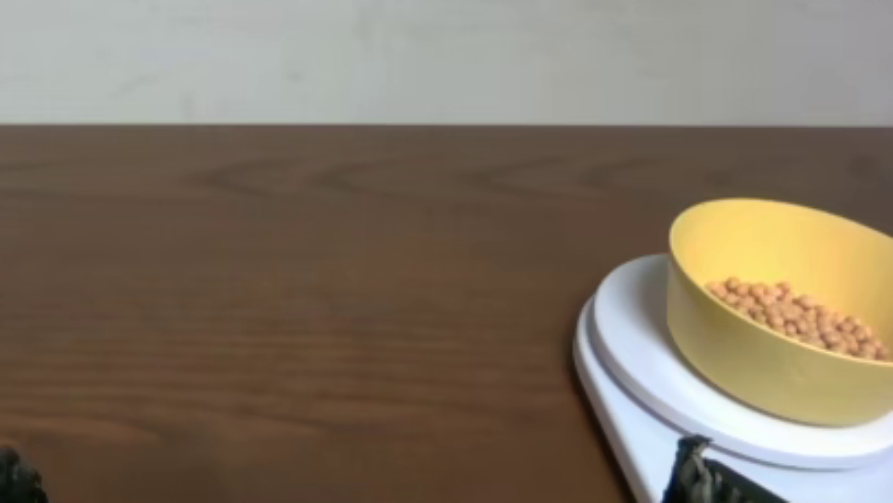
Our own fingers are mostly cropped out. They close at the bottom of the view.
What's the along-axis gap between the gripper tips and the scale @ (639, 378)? 0.182 meters.
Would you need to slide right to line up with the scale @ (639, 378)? Yes.
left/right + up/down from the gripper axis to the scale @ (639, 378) Right 0.123 meters; down 0.115 meters.
